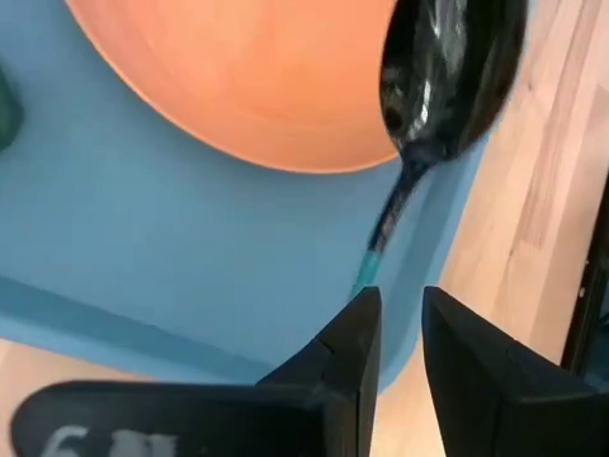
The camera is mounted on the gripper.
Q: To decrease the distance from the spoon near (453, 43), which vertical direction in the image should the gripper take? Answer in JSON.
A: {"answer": "up"}
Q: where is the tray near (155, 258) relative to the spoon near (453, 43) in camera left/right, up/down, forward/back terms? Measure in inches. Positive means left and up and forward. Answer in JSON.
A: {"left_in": 5.4, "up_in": -2.6, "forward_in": 4.3}
